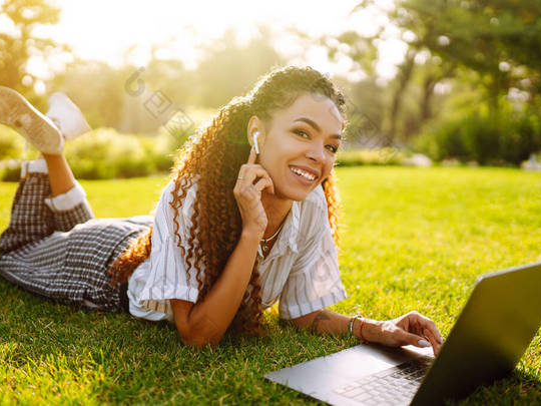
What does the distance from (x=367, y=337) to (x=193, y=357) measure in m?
0.94

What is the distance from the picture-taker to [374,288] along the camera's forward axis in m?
3.82

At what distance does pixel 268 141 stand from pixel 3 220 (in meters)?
5.46

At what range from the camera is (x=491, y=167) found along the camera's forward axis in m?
14.5

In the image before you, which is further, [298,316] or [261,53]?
[261,53]

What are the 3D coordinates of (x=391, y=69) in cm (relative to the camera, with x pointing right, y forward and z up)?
(798, 3212, 882)

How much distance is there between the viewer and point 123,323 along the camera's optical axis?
2883 millimetres

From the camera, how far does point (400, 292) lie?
3.75 meters

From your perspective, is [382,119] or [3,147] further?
[382,119]

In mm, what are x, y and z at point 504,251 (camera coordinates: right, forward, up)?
(2485, 5189, -511)

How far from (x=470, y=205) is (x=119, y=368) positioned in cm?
708

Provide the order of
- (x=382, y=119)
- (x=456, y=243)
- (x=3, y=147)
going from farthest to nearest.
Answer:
(x=382, y=119) → (x=3, y=147) → (x=456, y=243)

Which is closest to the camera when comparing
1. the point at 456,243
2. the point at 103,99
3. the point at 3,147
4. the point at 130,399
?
the point at 130,399

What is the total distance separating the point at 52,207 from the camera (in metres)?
3.81

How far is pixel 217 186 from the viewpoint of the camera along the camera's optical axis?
2.51 m

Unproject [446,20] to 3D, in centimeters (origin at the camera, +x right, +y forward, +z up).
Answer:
(658, 1823, 683)

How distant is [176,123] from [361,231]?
11109mm

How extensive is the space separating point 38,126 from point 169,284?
2076 millimetres

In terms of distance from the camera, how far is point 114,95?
48.1 meters

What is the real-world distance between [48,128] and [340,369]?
9.20 feet

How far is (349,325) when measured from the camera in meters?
2.73

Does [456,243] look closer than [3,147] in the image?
Yes

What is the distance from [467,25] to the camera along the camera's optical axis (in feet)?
58.5
